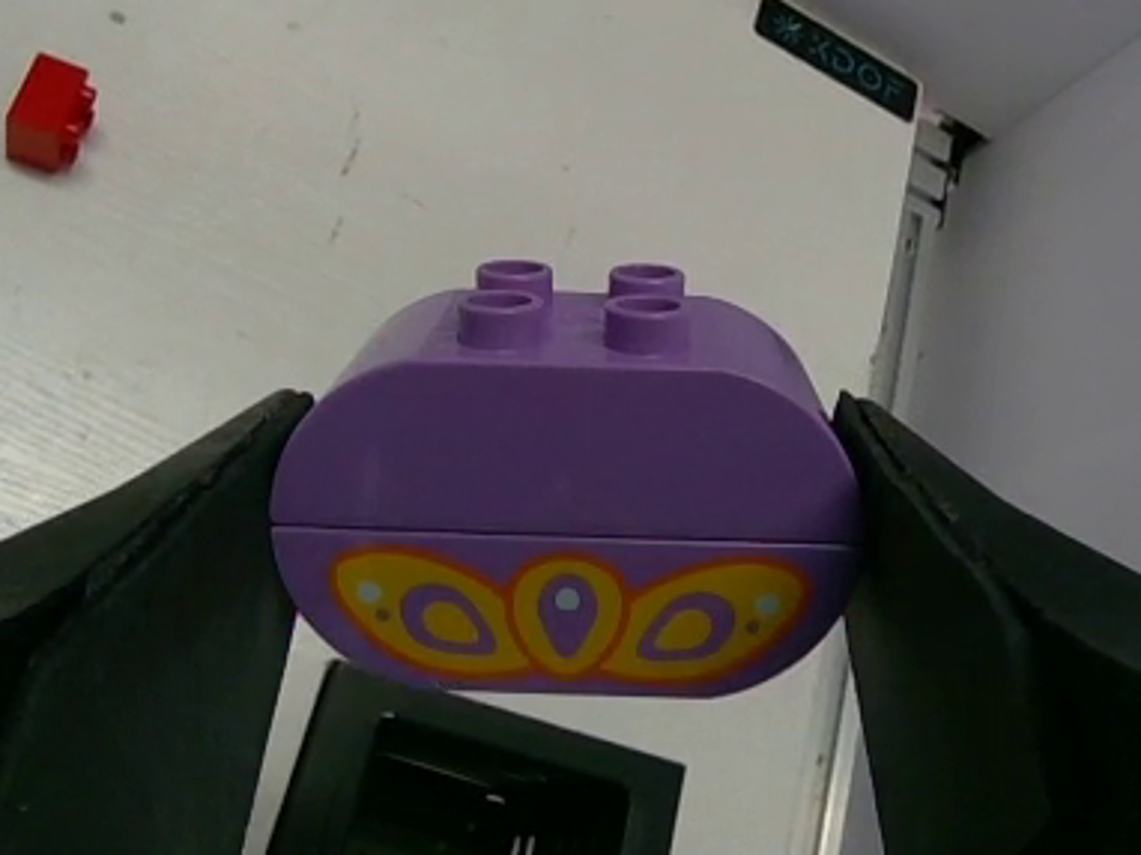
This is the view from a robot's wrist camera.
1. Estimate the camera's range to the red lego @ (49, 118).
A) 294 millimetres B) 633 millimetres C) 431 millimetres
C) 431 millimetres
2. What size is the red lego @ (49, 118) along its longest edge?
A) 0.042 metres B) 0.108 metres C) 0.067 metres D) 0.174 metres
A) 0.042 metres
